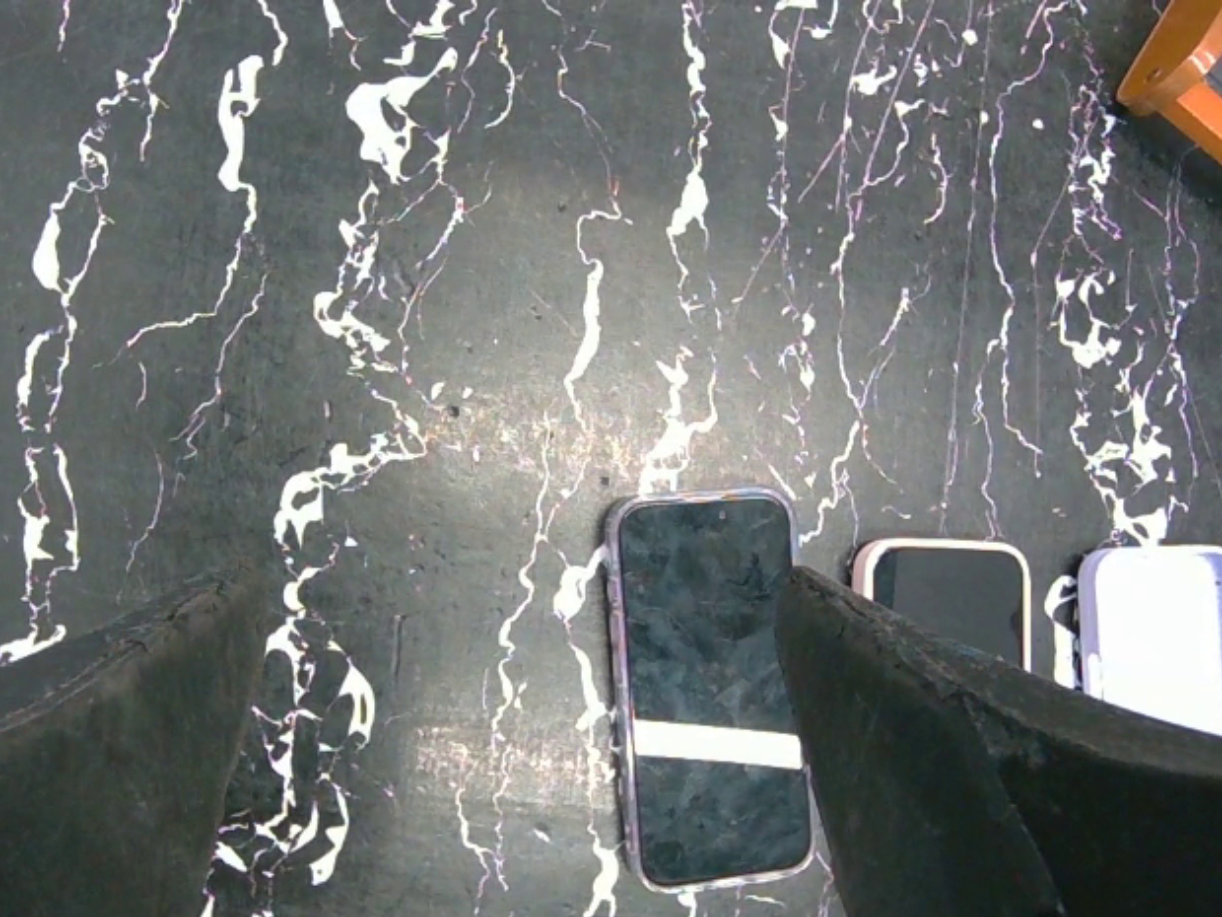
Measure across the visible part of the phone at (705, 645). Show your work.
Real size ≈ 14.9 cm
Endpoints: (695, 494), (723, 884)
Size in pixels = √((723 - 695)² + (884 - 494)²) = 391 px
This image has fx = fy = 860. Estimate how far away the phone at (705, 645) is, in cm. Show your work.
Distance from the camera = focal length · real size / size in pixels = 860 · 14.9 / 391 = 32.8 cm
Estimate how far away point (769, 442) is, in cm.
34.4
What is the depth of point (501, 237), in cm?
32.9
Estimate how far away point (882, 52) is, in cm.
36.1
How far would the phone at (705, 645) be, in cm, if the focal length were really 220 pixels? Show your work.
Distance from the camera = focal length · real size / size in pixels = 220 · 14.9 / 391 = 8.4 cm
